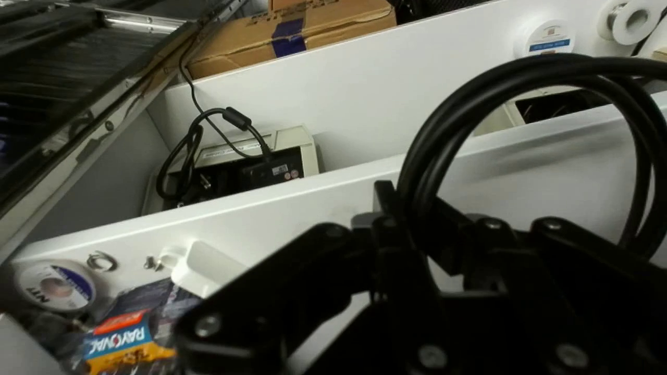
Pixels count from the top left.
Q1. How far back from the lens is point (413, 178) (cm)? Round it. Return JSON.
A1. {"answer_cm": 15}

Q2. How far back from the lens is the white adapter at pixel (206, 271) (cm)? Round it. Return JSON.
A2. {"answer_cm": 23}

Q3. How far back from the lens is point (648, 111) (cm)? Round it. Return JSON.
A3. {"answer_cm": 15}

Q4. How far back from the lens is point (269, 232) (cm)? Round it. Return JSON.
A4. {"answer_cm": 24}

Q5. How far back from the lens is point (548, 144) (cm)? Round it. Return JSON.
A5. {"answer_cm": 22}

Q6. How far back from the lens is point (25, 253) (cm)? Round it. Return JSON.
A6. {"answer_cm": 24}

